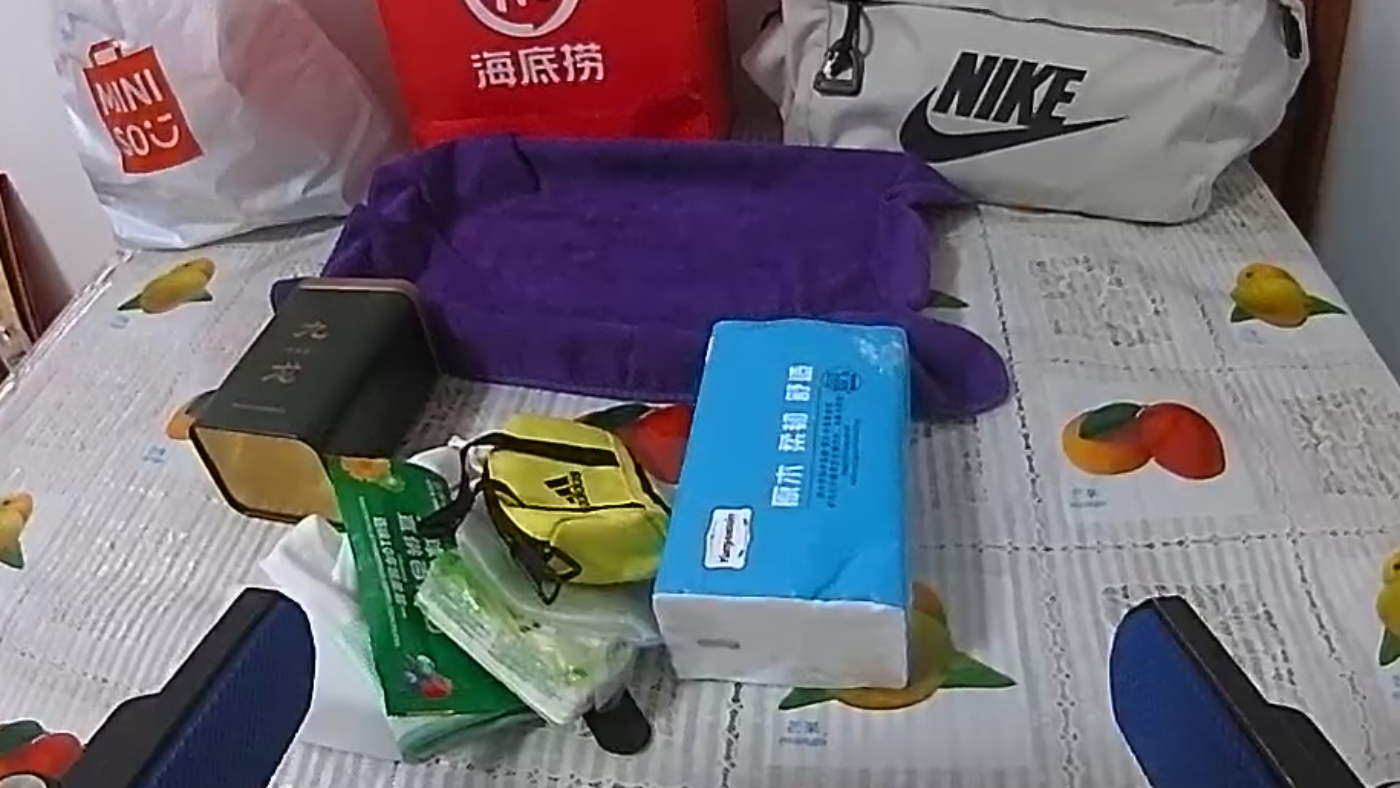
Jaw opening for the blue tissue pack?
8.5 cm or so.
At what distance from the camera does the blue tissue pack appear?
About 31.3 cm from the camera.
Distance from the blue tissue pack @ (782,569) to the purple towel @ (586,265)?
approx 30.5 cm
